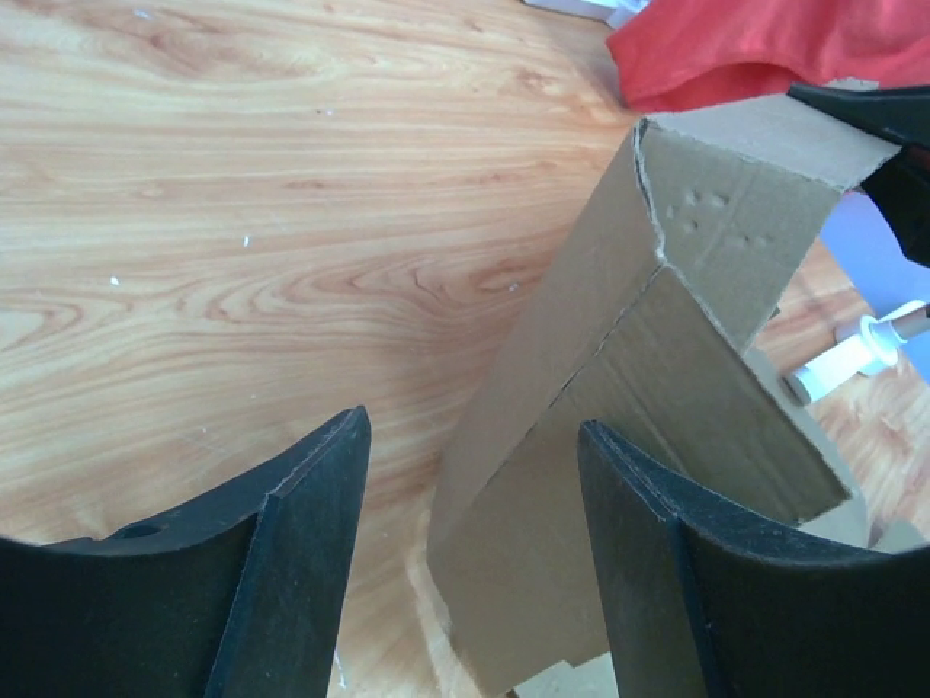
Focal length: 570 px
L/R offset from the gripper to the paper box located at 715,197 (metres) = 0.061 to the right
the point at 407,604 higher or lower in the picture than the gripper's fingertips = lower
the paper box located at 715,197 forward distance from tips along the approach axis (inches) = 1.7
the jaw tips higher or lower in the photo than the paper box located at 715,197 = lower
